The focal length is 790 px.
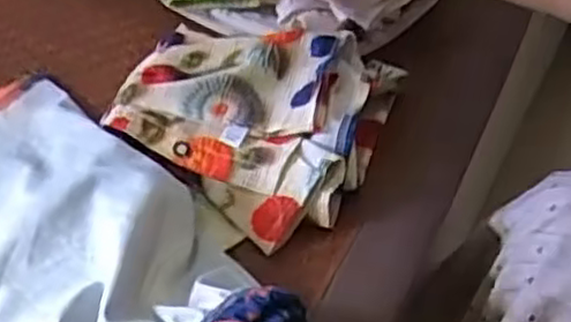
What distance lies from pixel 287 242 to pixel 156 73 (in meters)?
0.17

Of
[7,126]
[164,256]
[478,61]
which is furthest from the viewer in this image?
[478,61]

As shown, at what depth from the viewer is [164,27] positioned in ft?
2.20

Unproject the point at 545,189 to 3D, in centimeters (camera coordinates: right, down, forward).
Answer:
(16.3, 1.8, 50.7)

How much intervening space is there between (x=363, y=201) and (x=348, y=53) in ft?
0.40

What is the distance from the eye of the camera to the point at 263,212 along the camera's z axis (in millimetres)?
527

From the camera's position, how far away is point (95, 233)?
0.48 meters

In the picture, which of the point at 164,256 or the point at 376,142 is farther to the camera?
the point at 376,142

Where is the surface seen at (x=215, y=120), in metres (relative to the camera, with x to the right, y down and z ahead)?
(-0.051, -0.029, 0.566)

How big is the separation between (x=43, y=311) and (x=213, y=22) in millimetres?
306

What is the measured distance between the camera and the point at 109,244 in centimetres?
46.7

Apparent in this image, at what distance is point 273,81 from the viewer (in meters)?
0.58

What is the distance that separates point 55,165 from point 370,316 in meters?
0.23

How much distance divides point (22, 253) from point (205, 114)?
0.536 feet

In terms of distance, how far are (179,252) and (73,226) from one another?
6.8cm

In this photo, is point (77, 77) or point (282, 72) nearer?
point (282, 72)

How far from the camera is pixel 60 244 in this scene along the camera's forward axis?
482 millimetres

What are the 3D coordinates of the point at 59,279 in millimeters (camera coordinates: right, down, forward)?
(-133, 70, 465)

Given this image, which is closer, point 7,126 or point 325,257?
point 325,257

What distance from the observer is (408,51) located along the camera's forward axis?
682 mm

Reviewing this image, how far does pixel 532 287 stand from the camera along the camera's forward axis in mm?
474

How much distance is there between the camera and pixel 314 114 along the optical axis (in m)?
0.55

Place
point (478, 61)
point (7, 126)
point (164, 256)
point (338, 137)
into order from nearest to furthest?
point (164, 256)
point (338, 137)
point (7, 126)
point (478, 61)
